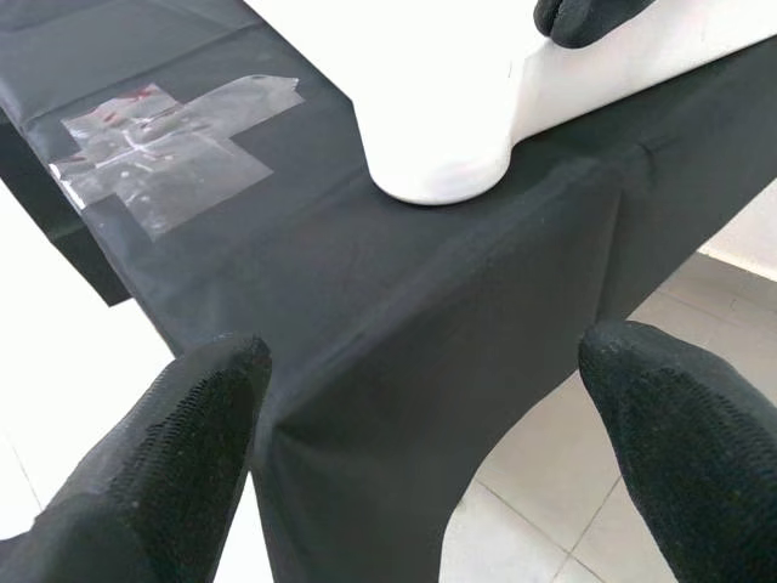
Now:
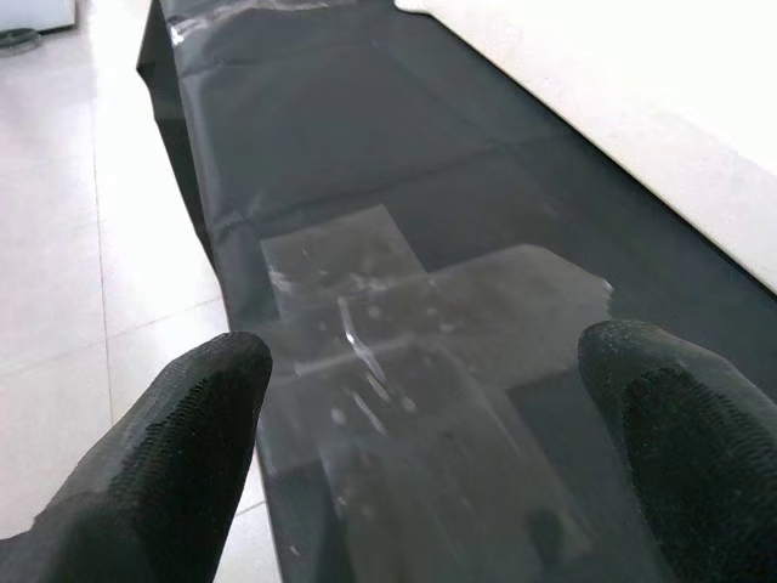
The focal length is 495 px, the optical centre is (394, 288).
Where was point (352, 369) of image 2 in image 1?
[133, 155]
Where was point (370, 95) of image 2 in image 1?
[135, 23]
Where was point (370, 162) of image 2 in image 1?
[139, 60]
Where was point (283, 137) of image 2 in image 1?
[67, 61]
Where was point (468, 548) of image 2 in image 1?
[201, 194]
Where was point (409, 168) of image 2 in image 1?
[168, 57]
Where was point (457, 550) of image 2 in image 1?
[195, 196]
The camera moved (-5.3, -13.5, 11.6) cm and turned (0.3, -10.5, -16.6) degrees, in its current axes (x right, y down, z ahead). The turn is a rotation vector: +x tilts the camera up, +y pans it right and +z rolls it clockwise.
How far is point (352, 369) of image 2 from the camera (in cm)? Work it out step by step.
Same point in image 1: (133, 155)
Lens distortion: small
With the camera's turn undone = (133, 155) rotated by (-0.3, 10.5, 16.6) degrees = (283, 115)
Disparity in y = 115 - 369 = -254 px
Pixels from centre = 115 - 288 = -173 px
Depth = (focal length · move down - pixels from centre · move ahead) / disparity = (495 · (-13.5) - (-173) · 11.6) / (-254) = (-6682.5 - (-2006.8)) / (-254) = -4675.7 / (-254) = 18.4 cm
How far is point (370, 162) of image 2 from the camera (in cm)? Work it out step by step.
Same point in image 1: (139, 60)
Lens distortion: small
With the camera's turn undone = (139, 60) rotated by (-0.3, 10.5, 16.6) degrees = (313, 30)
Disparity in y = 30 - 162 = -132 px
Pixels from centre = 30 - 288 = -258 px
Depth = (focal length · move down - pixels from centre · move ahead) / disparity = (495 · (-13.5) - (-258) · 11.6) / (-132) = (-6682.5 - (-2992.8)) / (-132) = -3689.7 / (-132) = 28.0 cm
